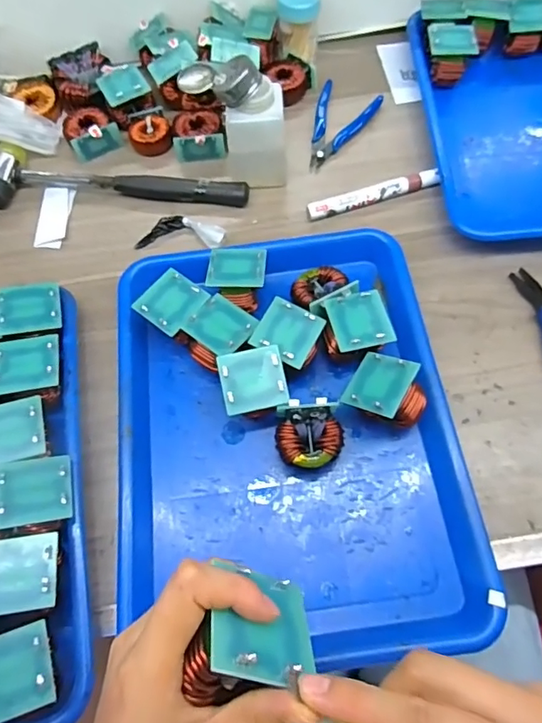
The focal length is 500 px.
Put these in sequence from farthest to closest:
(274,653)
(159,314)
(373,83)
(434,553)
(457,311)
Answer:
(373,83) → (457,311) → (159,314) → (434,553) → (274,653)

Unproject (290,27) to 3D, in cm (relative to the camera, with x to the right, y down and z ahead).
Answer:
(2.1, -36.8, 55.2)

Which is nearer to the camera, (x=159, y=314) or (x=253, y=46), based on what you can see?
(x=159, y=314)

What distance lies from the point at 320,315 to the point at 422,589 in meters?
0.21

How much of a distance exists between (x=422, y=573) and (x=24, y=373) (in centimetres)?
32.5

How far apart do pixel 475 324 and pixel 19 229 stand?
1.478 ft

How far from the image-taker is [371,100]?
560 mm

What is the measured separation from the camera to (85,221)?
50.8 centimetres

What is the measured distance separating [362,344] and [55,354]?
237 millimetres

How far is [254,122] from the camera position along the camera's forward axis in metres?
0.45

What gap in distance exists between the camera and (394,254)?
17.03 inches

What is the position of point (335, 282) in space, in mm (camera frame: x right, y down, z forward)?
(54, -65, 414)

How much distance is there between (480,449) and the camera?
389mm

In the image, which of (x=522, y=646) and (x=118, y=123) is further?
(x=118, y=123)

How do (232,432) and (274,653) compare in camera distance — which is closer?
(274,653)

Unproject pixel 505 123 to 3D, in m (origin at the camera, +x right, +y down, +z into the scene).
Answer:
(0.265, -0.269, 0.565)

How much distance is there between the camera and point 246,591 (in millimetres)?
195

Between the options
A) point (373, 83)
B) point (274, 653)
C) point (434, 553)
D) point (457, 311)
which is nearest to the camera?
point (274, 653)

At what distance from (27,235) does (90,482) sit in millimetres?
267

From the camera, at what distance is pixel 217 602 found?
0.626 ft

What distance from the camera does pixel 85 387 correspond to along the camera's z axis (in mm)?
426

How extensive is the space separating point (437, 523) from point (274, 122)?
365 millimetres

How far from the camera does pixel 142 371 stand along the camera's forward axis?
16.25 inches
